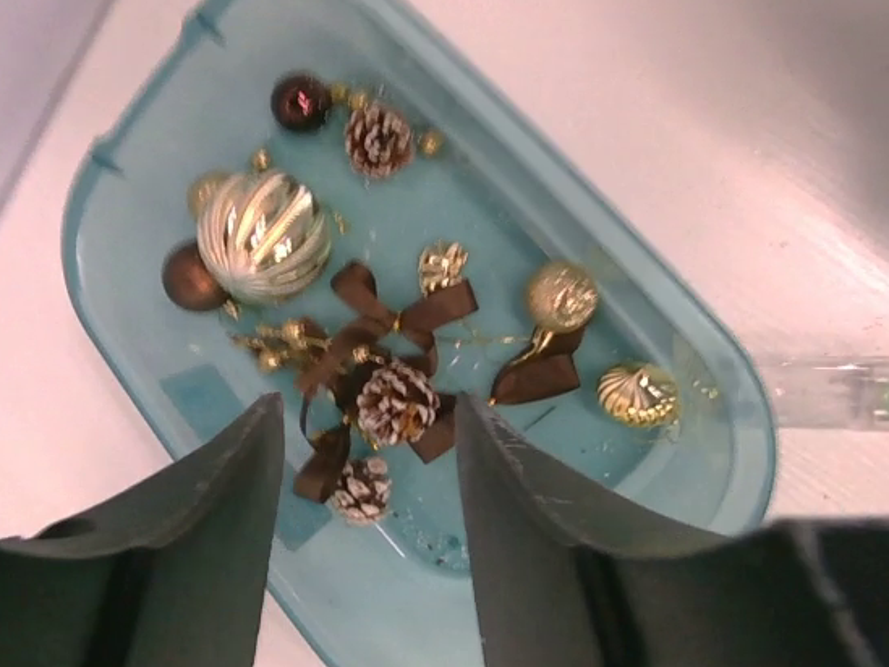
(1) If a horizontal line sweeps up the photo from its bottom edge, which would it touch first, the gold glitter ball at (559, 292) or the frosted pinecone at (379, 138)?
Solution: the gold glitter ball
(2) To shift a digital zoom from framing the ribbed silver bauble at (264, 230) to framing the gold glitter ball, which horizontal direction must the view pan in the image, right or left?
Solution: right
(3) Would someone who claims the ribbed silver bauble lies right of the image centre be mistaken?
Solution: yes
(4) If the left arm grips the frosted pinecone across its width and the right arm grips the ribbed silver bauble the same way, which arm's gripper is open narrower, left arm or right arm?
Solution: left arm
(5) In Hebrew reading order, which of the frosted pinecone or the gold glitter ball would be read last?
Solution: the frosted pinecone
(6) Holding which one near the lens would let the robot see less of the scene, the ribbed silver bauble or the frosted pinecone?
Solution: the ribbed silver bauble
